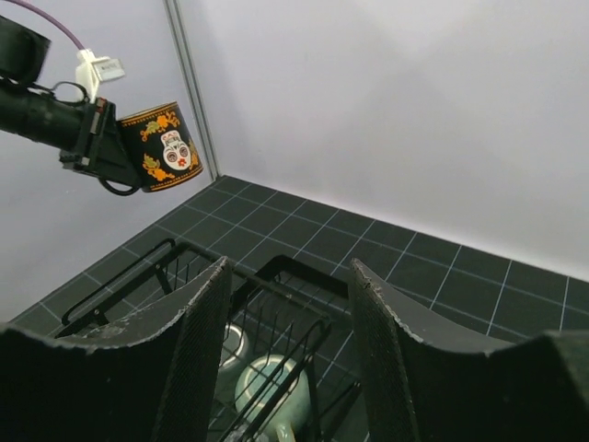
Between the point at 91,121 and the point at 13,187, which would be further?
the point at 13,187

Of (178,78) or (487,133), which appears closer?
(487,133)

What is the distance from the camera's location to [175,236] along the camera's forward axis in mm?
957

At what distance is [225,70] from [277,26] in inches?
8.45

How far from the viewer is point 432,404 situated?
0.060 metres

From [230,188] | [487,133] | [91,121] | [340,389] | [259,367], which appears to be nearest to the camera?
[91,121]

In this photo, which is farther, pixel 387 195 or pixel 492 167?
pixel 387 195

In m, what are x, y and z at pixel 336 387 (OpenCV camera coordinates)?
(0.067, 0.274, 0.590)

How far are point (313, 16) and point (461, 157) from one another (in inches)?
16.59

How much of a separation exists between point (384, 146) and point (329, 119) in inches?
5.77

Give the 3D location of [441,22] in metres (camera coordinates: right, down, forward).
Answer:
(0.254, -0.346, 0.623)

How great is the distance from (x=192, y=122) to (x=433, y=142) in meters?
0.704

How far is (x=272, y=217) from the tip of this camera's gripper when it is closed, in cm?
83.3

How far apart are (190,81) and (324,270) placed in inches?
26.11

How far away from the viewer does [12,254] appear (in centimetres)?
78.7

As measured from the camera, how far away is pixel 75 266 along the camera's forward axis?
907mm

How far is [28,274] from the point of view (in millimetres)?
823

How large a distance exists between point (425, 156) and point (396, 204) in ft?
0.511

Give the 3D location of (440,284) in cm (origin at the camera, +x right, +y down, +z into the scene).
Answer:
(29.8, 13.2, 73.9)

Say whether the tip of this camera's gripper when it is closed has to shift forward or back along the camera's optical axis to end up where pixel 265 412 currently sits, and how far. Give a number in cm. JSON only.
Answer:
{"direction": "forward", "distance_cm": 18.3}

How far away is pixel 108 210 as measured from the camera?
3.090 feet

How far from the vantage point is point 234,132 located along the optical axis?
1.069m

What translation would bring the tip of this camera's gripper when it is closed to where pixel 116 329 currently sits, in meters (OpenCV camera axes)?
(-0.034, 0.004, -0.075)

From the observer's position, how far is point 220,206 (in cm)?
105.1

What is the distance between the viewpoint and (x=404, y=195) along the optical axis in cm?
86.3

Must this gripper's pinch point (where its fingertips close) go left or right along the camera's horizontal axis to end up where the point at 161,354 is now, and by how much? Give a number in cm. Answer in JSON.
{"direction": "left", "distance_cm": 2.2}

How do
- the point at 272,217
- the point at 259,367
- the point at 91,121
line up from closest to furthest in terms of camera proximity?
the point at 91,121 < the point at 259,367 < the point at 272,217
